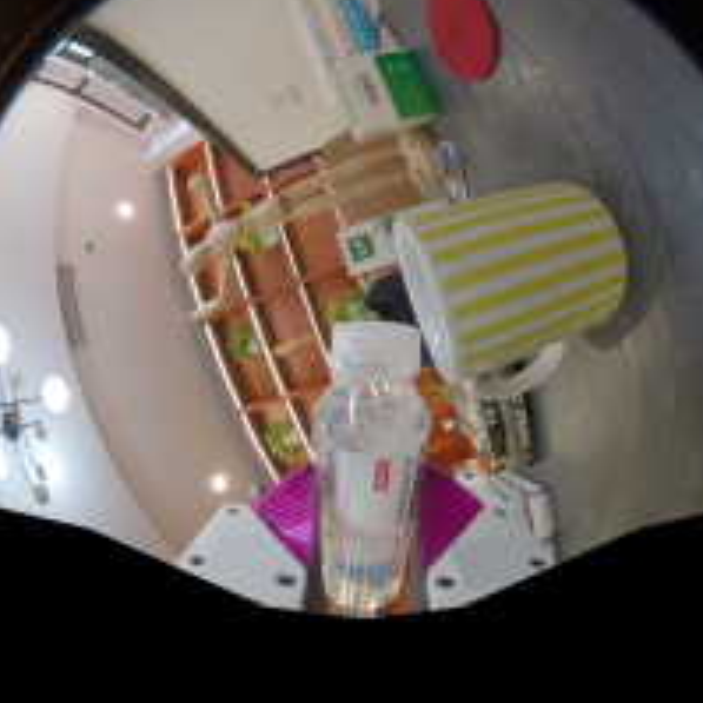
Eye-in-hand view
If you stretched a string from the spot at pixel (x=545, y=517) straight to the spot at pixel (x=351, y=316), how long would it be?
2.0 metres
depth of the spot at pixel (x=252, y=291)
2.4 metres
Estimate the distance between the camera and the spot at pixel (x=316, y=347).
2.5 metres
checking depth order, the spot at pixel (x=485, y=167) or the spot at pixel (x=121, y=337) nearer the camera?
The spot at pixel (x=485, y=167)
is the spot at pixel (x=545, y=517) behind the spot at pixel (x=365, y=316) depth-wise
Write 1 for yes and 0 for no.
0
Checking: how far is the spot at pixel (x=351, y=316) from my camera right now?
2.2 metres
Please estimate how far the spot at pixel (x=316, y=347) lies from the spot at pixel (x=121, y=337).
1.5 metres
